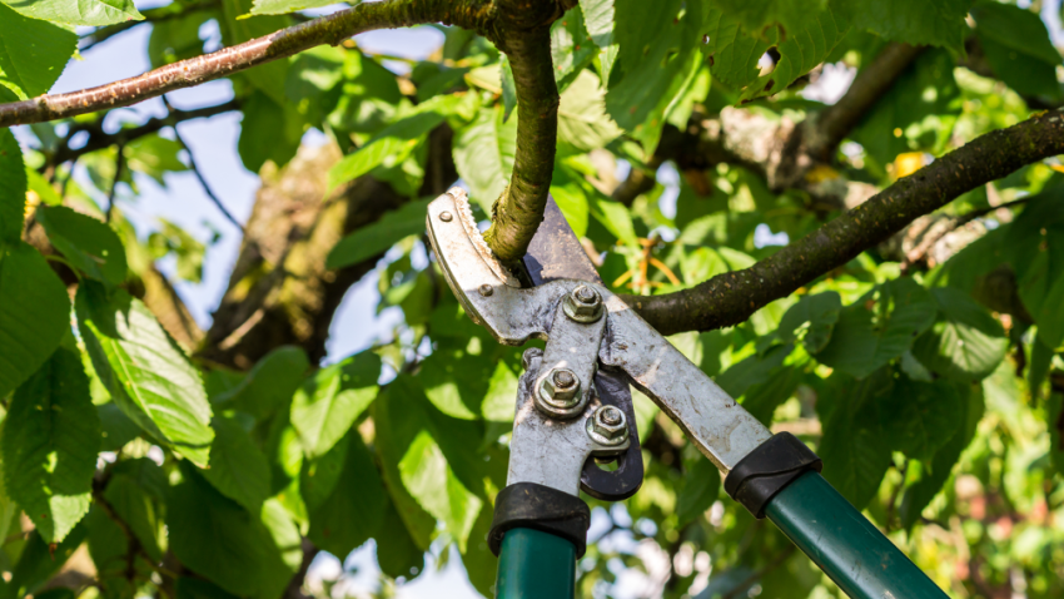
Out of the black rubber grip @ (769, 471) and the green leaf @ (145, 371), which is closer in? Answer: black rubber grip
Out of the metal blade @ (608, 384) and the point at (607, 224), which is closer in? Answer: metal blade @ (608, 384)
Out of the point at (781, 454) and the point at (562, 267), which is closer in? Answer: point at (781, 454)
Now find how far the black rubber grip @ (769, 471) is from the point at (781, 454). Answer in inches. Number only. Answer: 0.3
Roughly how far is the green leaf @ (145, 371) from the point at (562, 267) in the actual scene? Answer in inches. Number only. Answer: 8.4
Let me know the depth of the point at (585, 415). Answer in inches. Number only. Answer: 15.8
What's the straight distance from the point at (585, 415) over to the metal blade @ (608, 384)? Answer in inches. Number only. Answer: 1.0
